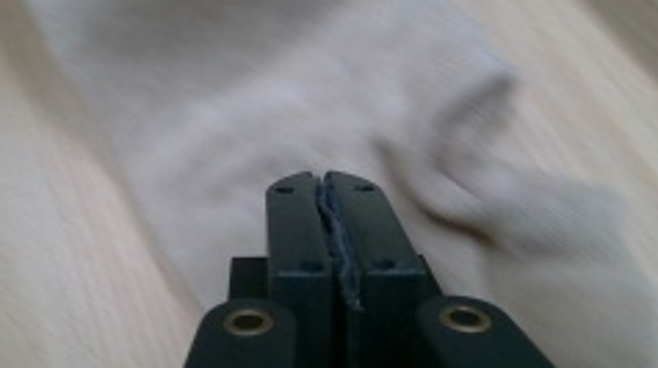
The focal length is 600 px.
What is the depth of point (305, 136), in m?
0.143
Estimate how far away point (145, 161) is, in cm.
14.5
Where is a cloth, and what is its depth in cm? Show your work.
Location: (266, 51)
Endpoints: (158, 239), (461, 11)
Size in the image = √((461 - 158)² + (239 - 11)²) = 379 px
True size ≈ 9.5 cm
Depth = focal length × true size / size in the image = 600 × 9.5 / 379 = 15.0 cm
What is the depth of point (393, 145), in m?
0.141
